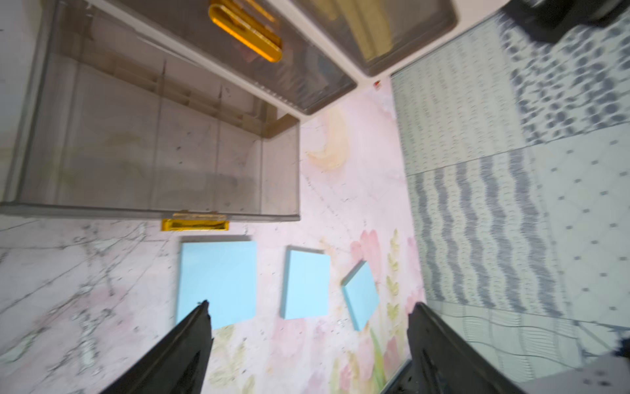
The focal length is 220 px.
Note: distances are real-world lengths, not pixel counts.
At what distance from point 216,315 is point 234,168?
0.478ft

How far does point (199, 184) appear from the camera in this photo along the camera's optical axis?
9.09 inches

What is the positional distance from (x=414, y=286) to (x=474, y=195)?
275 millimetres

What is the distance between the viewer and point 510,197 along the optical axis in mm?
532

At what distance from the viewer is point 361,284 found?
1.264ft

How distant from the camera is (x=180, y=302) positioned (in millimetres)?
196

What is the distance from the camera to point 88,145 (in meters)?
0.175

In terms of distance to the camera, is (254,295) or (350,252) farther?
(350,252)

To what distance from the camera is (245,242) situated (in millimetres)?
248

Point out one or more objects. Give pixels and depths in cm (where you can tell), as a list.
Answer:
- pulled-out bottom drawer (85, 208)
- flowered mat (102, 290): 16.9 cm

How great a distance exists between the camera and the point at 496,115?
553 mm

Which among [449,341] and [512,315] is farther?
[512,315]

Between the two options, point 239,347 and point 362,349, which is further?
point 362,349

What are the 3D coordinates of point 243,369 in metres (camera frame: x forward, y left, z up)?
(0.234, 0.071, -0.176)

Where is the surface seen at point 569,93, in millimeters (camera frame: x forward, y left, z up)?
(469, -549, 194)

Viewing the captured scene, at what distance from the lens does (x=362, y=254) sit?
0.419 metres

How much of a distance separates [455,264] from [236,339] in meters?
0.611

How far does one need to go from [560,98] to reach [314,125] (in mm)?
550
